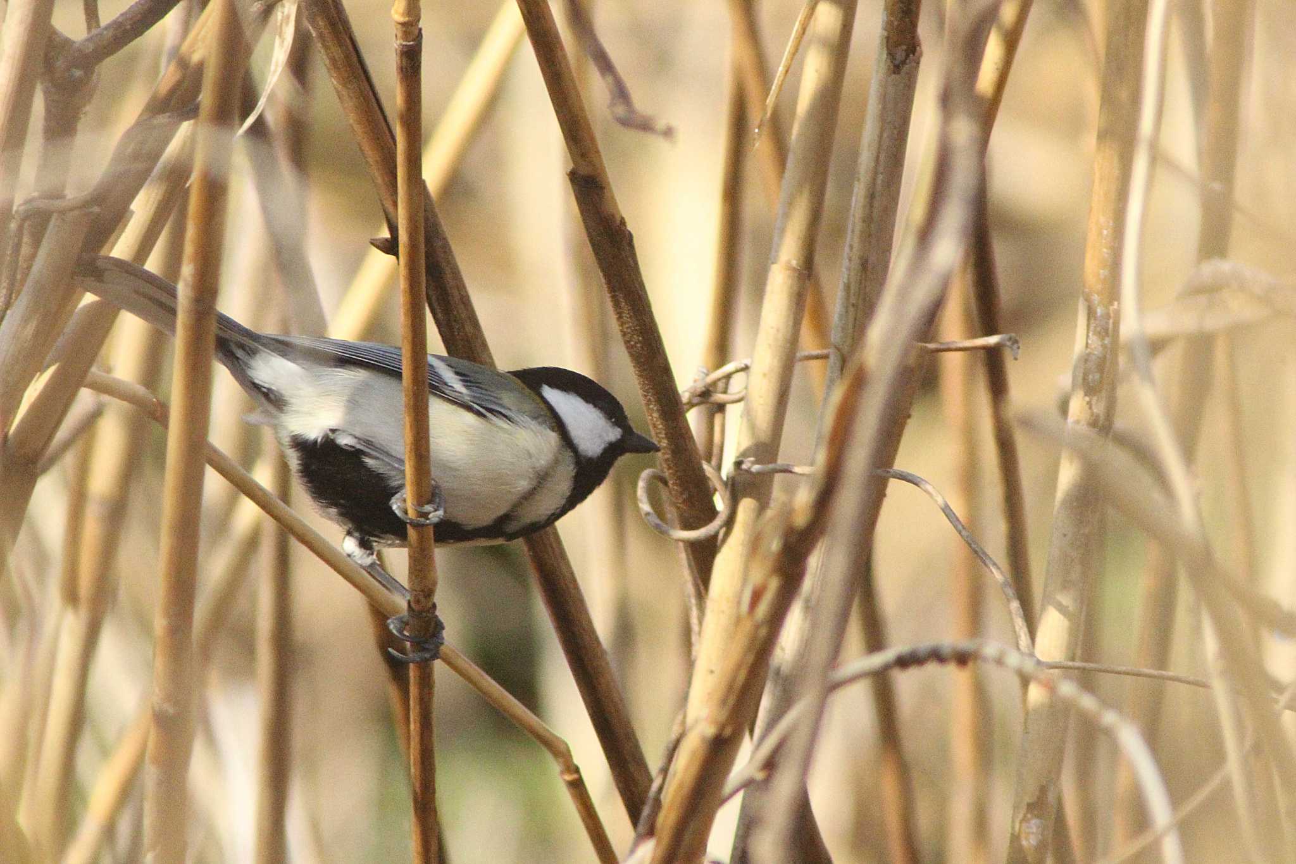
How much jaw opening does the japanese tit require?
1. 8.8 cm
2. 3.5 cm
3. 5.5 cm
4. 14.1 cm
3

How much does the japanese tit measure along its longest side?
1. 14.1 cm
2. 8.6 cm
1

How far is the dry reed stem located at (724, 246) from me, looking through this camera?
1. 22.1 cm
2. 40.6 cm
2

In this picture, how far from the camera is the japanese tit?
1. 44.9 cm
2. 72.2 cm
1

